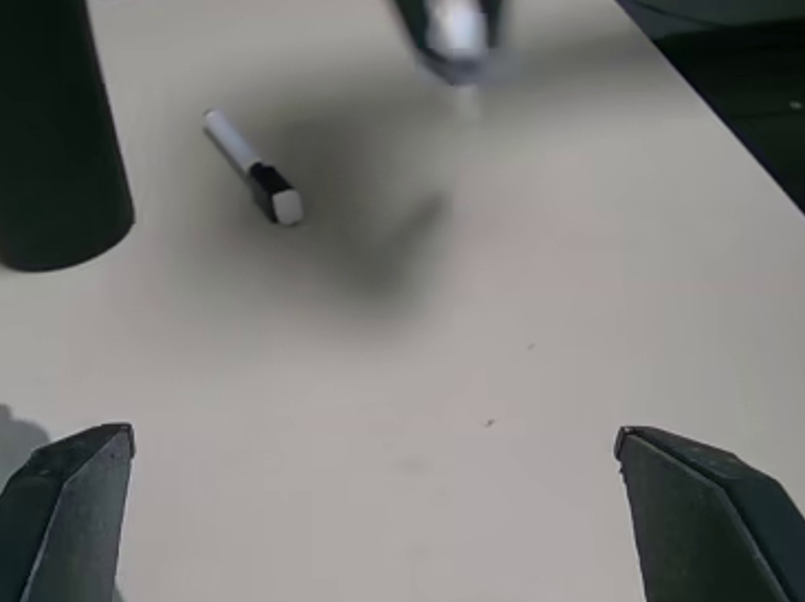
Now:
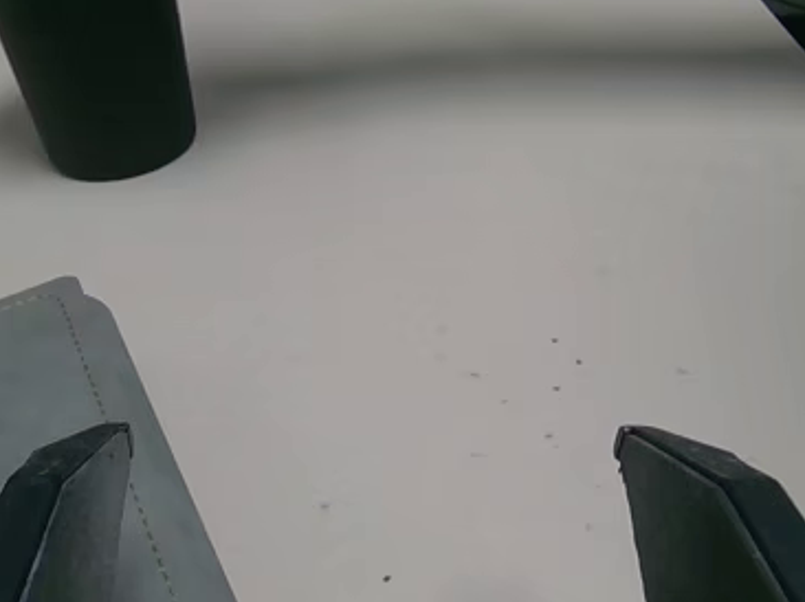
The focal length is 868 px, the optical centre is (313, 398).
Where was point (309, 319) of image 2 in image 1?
[262, 406]
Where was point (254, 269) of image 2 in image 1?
[202, 356]
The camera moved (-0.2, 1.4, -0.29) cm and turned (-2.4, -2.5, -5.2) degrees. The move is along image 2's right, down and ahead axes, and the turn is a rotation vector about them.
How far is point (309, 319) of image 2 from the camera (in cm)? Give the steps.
Same point in image 1: (262, 406)
Lens distortion: small
Corrected for the turn = (262, 406) rotated by (2.4, 2.5, 5.2) degrees = (301, 367)
Parallax in y = 367 - 319 = 48 px
Pixels from centre = 367 - 398 = -31 px
Depth = (focal length * move down - pixels from centre * move ahead) / parallax = (868 * 1.4 - (-31) * (-0.29)) / 48 = (1215.2 - 8.99) / 48 = 1206.21 / 48 = 25.1 cm
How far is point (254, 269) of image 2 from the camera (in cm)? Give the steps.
Same point in image 1: (202, 356)
Lens distortion: small
Corrected for the turn = (202, 356) rotated by (2.4, 2.5, 5.2) degrees = (246, 312)
Parallax in y = 312 - 269 = 43 px
Pixels from centre = 312 - 398 = -86 px
Depth = (focal length * move down - pixels from centre * move ahead) / parallax = (868 * 1.4 - (-86) * (-0.29)) / 43 = (1215.2 - 24.94) / 43 = 1190.26 / 43 = 27.7 cm
